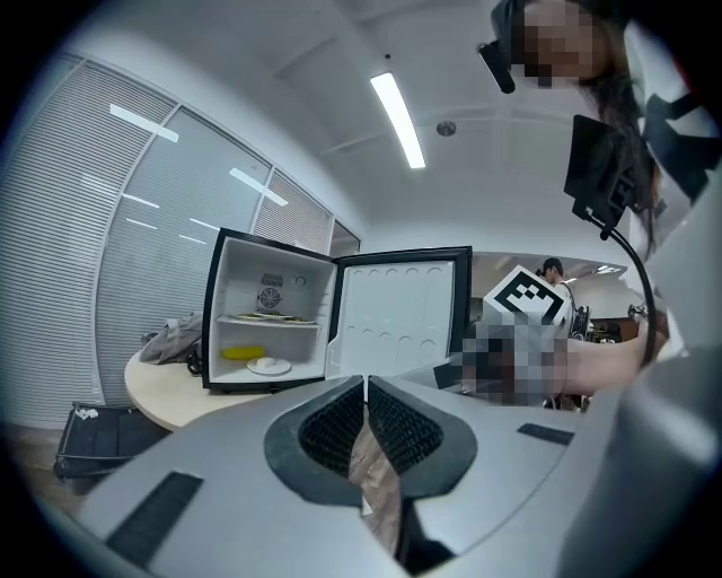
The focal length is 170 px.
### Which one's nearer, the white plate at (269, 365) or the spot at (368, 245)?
white plate at (269, 365)

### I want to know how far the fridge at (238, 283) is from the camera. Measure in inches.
22.9

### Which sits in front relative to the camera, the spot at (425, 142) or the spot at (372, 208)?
spot at (425, 142)

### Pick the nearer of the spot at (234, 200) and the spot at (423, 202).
spot at (234, 200)

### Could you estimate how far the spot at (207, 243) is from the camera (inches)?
41.2

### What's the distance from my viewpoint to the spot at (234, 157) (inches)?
43.0

